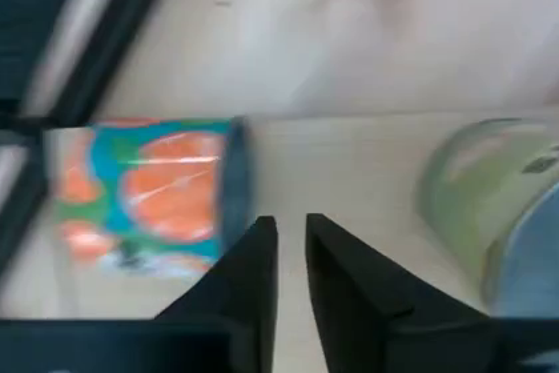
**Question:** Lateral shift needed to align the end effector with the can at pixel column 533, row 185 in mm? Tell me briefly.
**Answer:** Should be 53 mm right.

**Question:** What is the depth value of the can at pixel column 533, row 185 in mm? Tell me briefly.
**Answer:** The can at pixel column 533, row 185 sits about 94 mm away.

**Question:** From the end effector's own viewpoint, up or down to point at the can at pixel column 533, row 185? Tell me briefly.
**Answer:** Shift up, then it points at the can at pixel column 533, row 185.

